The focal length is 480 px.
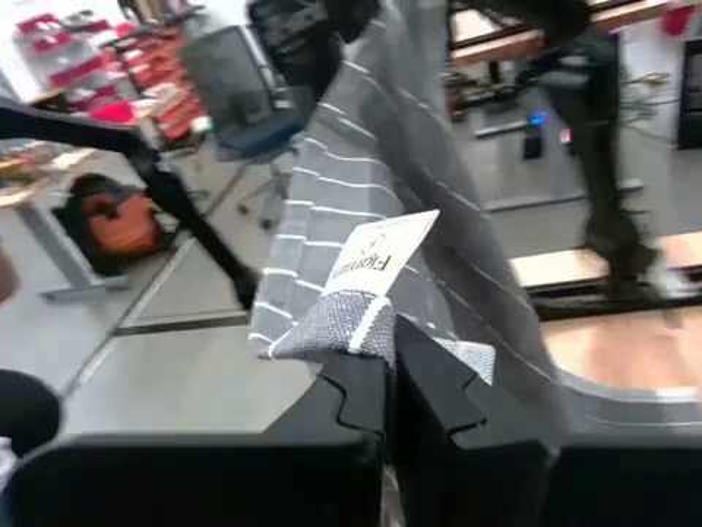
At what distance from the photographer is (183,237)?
337.0 cm

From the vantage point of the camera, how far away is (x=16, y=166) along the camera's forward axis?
8.528 ft

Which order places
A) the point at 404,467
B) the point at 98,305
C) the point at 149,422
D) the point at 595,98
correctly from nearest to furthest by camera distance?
the point at 404,467 → the point at 595,98 → the point at 149,422 → the point at 98,305

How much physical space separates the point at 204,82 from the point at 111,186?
0.936 m

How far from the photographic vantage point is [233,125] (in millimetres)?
2910

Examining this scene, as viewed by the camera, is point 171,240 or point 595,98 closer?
point 595,98

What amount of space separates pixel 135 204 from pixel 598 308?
116.96 inches

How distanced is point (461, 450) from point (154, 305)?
292.7 centimetres

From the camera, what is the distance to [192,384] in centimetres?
208.4

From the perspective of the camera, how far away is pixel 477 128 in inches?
128.70

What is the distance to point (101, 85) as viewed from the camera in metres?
3.678

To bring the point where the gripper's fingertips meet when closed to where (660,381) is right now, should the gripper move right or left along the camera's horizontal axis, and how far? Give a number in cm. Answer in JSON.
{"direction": "right", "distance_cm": 41.3}

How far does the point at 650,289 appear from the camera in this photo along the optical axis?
743 mm

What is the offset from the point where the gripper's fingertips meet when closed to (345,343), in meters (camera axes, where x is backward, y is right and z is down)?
(0.022, -0.009, -0.004)

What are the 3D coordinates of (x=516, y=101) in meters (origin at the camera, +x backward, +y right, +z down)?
(-3.372, 1.171, -1.143)

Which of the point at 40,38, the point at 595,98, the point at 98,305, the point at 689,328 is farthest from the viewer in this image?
the point at 40,38

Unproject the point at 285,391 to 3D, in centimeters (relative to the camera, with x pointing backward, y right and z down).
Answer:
(-188.1, -26.1, 51.0)

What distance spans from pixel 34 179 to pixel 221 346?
1.432 metres

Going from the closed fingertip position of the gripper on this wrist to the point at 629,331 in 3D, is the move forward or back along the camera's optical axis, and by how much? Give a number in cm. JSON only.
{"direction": "forward", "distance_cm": 62.2}

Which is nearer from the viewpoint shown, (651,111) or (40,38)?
(651,111)

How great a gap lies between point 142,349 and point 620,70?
7.974 ft

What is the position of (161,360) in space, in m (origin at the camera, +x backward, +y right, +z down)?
(-2.291, -0.929, 0.476)

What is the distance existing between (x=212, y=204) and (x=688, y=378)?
3.610 m

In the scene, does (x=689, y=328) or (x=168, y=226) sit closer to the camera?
(x=689, y=328)

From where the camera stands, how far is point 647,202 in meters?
2.259

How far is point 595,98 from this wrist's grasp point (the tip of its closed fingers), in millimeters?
554

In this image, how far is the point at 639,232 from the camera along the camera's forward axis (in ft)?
2.225
